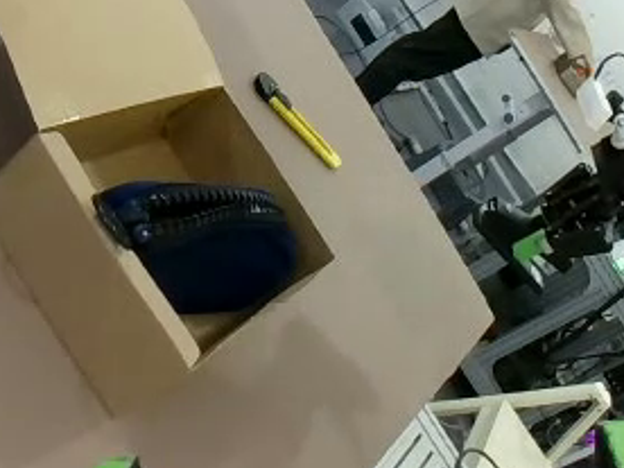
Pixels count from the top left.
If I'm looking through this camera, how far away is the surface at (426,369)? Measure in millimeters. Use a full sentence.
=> The distance from the camera to the surface at (426,369) is 927 mm.
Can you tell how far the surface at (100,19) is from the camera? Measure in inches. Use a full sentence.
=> From where the picture was taken, the surface at (100,19) is about 23.7 in away.
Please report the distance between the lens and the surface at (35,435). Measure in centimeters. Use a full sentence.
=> Looking through the camera, the surface at (35,435) is about 49.2 cm away.
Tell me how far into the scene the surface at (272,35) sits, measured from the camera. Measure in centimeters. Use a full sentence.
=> In camera coordinates, the surface at (272,35) has a depth of 103.6 cm.
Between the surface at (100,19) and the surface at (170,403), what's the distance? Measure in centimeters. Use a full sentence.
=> In the real scene, the surface at (100,19) and the surface at (170,403) are separated by 29.5 cm, point to point.
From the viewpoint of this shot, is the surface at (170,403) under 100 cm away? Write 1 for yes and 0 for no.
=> 1
